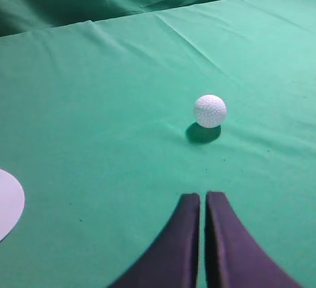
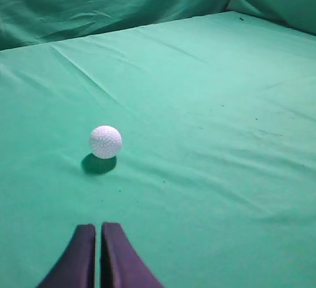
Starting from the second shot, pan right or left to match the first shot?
left

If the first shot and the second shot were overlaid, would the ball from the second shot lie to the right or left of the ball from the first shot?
left

